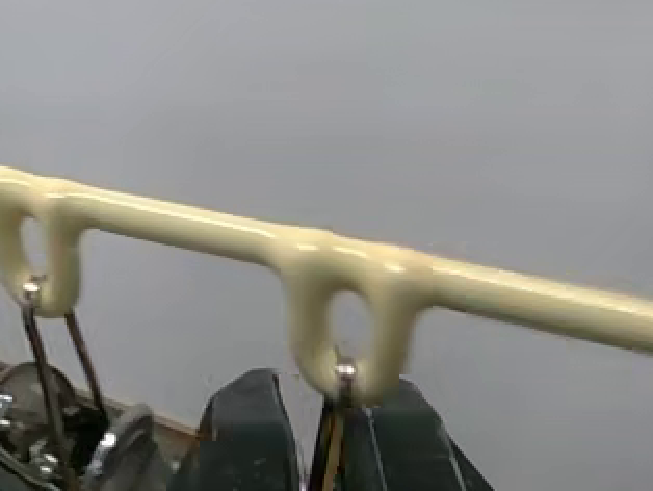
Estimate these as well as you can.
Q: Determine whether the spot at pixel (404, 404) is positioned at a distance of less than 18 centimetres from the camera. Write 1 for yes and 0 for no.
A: 1
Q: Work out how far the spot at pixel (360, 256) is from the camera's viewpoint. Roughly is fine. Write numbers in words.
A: Nine centimetres
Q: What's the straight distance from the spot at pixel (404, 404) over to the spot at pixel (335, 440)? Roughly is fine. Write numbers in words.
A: One centimetre
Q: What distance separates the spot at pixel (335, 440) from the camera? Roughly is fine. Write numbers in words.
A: Nine centimetres
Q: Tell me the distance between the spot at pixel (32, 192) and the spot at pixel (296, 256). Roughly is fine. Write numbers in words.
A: Four centimetres
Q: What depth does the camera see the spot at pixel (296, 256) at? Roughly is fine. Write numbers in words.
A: Nine centimetres
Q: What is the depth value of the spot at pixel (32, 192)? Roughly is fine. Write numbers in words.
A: Ten centimetres
